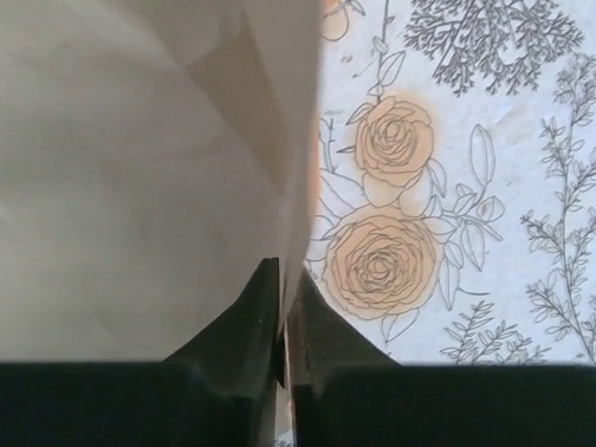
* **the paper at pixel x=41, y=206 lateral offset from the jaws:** left: 7.3 centimeters
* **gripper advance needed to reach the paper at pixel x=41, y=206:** 1.5 centimeters
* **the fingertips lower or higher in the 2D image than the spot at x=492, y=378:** higher
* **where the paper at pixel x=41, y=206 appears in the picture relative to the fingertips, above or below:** above
